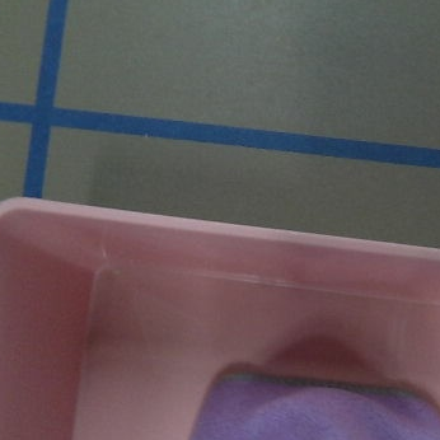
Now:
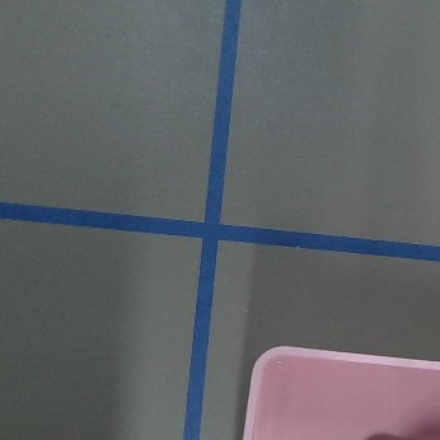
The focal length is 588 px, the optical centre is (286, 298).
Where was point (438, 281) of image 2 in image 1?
[319, 178]
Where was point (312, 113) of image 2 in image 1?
out of view
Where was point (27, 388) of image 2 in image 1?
out of view
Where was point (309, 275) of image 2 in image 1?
[157, 168]
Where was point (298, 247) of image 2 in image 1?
[144, 134]
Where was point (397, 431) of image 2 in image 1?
[262, 361]
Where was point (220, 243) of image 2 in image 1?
[54, 130]
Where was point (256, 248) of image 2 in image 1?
[93, 135]
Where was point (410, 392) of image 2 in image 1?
[278, 313]
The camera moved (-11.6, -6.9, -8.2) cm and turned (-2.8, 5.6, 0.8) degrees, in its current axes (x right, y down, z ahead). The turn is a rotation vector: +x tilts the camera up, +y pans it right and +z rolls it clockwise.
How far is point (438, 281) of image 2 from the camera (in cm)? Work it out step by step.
In image 1: (319, 178)
Lens distortion: small
Corrected for the turn = (319, 178) rotated by (2.8, -5.6, -0.8) degrees = (260, 148)
Parallax in x = 260 - 438 = -178 px
Pixels from centre = 260 - 286 = -26 px
Depth = (focal length · move right - pixels from centre · move ahead) / parallax = (588 · (-11.6) - (-26) · (-8.2)) / (-178) = (-6820.8 - 213.2) / (-178) = -7034 / (-178) = 39.5 cm
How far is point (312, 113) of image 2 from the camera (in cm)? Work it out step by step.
In image 1: out of view, so can't triangulate
Estimated depth ≈ 38.8 cm
